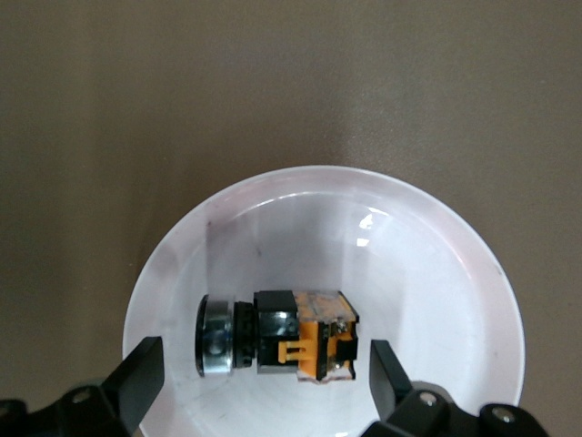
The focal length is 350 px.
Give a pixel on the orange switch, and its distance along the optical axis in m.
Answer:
(277,334), 0.144 m

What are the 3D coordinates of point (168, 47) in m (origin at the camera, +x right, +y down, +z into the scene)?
(-0.059, -0.081, 0.164)

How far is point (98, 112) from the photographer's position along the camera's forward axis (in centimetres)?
16.9

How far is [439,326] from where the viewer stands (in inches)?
6.72

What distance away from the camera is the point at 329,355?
14.7cm

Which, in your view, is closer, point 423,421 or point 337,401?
point 423,421

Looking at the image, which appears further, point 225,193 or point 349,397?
point 349,397

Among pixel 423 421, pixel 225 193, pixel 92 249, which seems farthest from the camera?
pixel 92 249

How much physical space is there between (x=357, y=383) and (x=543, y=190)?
0.429ft

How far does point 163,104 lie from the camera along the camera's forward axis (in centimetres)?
16.8

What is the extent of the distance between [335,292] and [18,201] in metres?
0.166

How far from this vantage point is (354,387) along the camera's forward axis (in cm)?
17.8

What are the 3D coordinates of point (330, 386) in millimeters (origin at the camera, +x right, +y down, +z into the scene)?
(19, 85, 179)

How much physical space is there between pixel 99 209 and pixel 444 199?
0.170 m

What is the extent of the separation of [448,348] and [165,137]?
17.2cm

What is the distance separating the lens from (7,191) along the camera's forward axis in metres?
0.176

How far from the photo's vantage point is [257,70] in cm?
16.4

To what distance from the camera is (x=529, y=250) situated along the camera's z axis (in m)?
0.171
